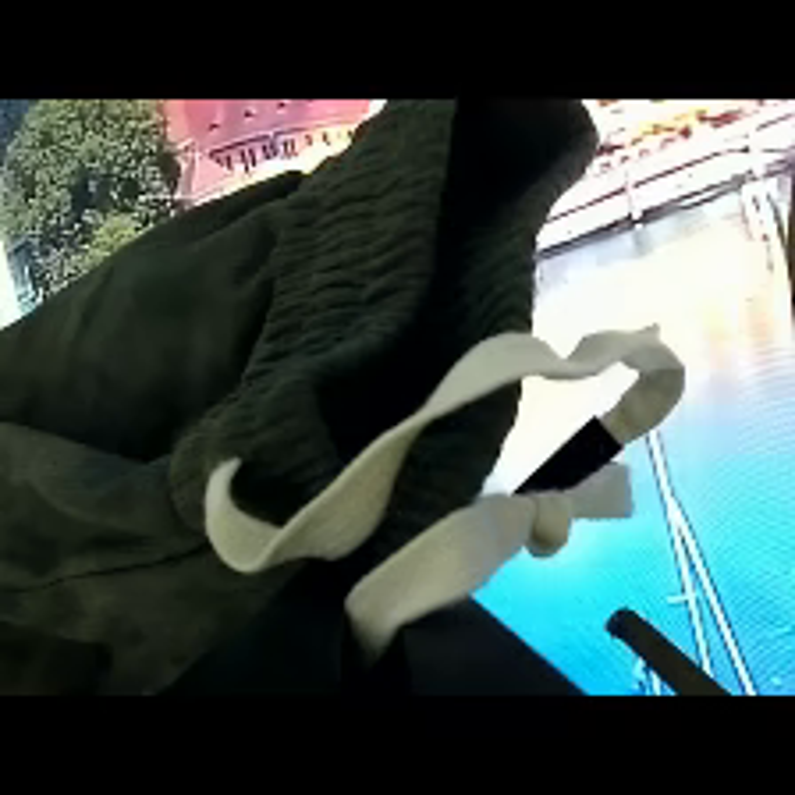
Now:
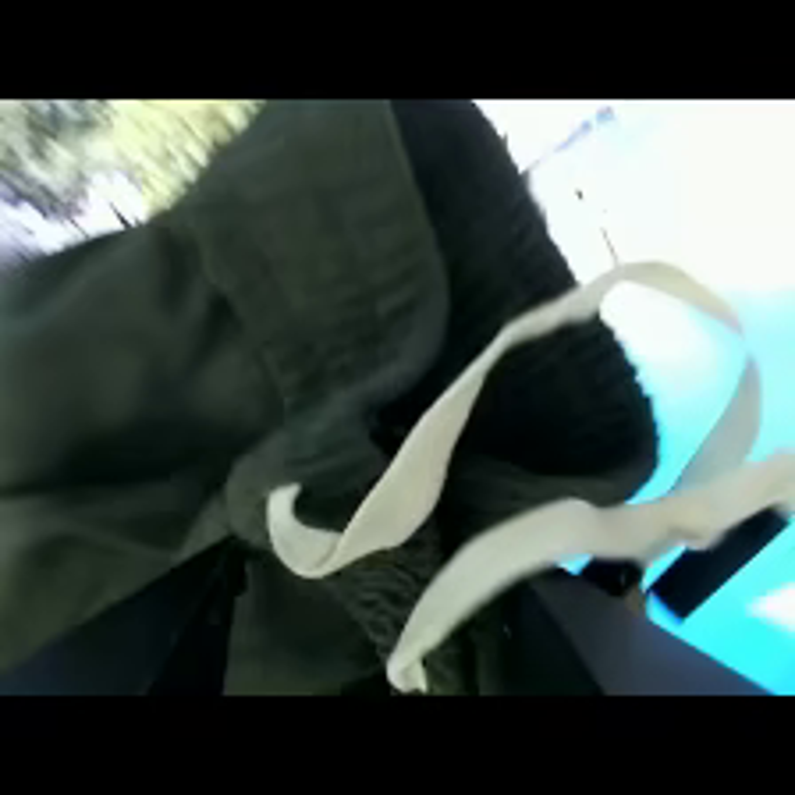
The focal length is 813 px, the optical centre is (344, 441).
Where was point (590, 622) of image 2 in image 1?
on the gripper
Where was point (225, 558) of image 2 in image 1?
on the gripper
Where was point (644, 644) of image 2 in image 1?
on the gripper
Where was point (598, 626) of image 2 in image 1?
on the gripper
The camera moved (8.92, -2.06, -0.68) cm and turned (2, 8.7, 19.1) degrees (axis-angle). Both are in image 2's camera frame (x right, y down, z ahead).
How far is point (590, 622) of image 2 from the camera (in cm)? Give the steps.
In image 1: it moves with the camera, so can't triangulate
Depth by eye: about 14.5 cm
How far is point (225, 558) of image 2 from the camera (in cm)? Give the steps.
In image 1: it moves with the camera, so can't triangulate
Depth by eye: about 17.6 cm
